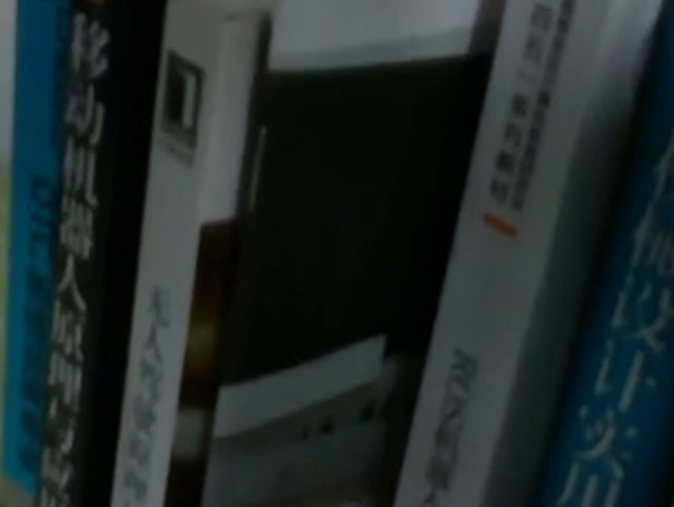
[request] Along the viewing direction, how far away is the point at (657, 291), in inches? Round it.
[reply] About 7 inches.
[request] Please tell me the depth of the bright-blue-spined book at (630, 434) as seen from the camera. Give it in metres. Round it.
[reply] About 0.20 metres.
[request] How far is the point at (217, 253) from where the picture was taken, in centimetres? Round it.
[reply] About 18 centimetres.
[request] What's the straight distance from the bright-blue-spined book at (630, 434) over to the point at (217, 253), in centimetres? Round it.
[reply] About 7 centimetres.
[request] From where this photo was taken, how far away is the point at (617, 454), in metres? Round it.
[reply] About 0.20 metres.
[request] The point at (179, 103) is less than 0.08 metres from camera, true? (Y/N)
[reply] N.
